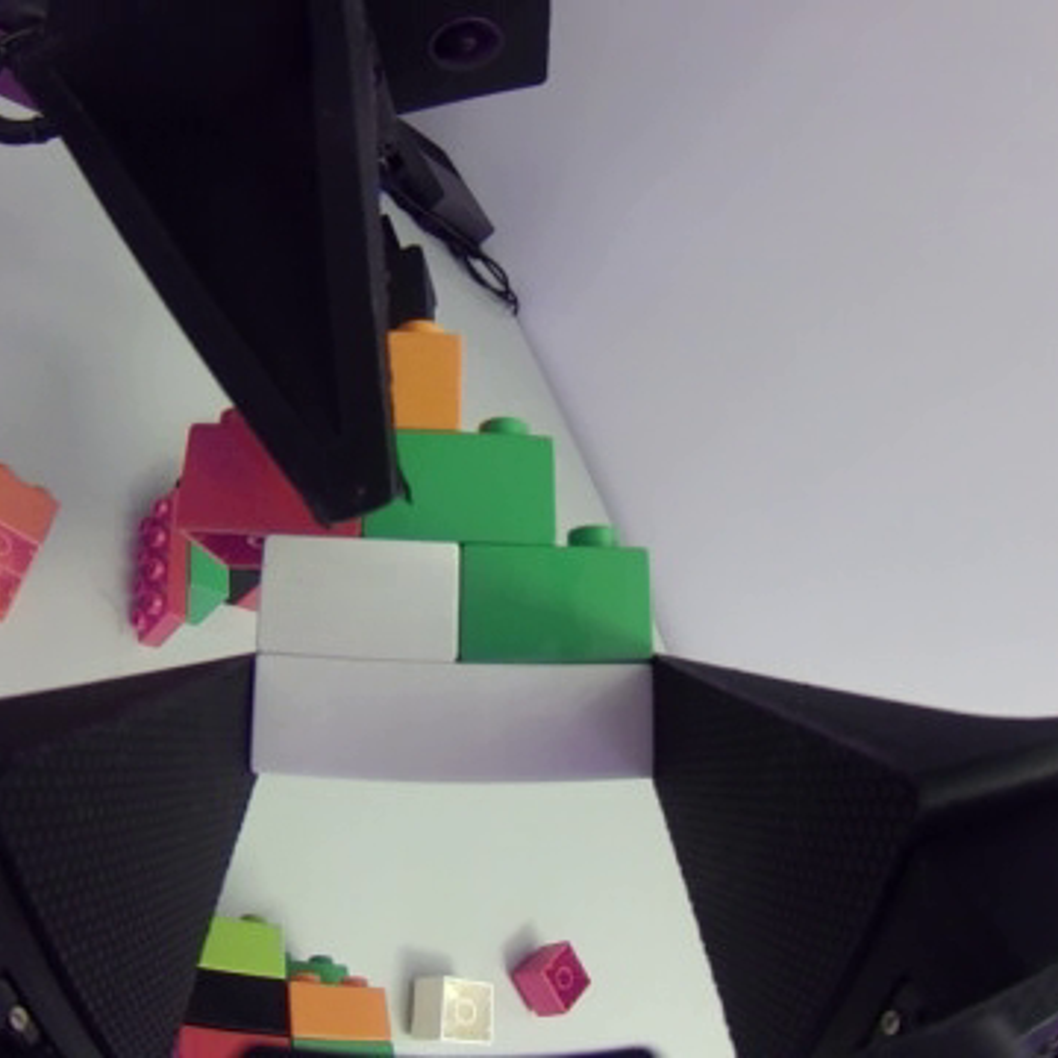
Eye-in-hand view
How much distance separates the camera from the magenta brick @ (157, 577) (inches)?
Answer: approximately 9.9 inches
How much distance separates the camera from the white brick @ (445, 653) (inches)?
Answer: approximately 4.3 inches
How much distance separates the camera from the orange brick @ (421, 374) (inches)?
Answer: approximately 4.8 inches
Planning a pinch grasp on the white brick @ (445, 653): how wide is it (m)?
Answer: approximately 0.020 metres
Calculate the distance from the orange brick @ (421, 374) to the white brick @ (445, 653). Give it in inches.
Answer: approximately 2.0 inches
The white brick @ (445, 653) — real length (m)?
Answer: approximately 0.034 metres
